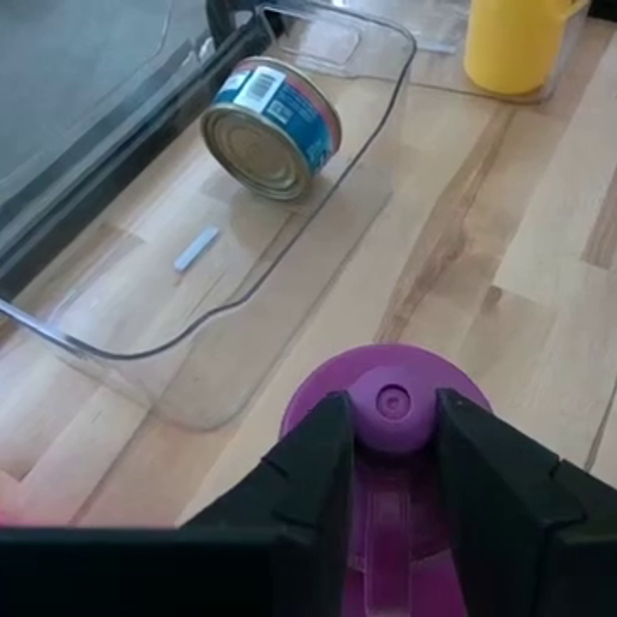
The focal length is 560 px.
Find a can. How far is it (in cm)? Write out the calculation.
Location: (273, 131)
Endpoints: (221, 88), (321, 166)
Size in the image = sqrt((321 - 221)^2 + (166 - 88)^2) = 127 px
Physical size: about 7.6 cm
Distance = focal length * physical size / size in the image = 560 * 7.6 / 127 = 33.5 cm
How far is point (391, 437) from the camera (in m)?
0.099
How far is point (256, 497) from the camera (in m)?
0.064
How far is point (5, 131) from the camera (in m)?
1.825
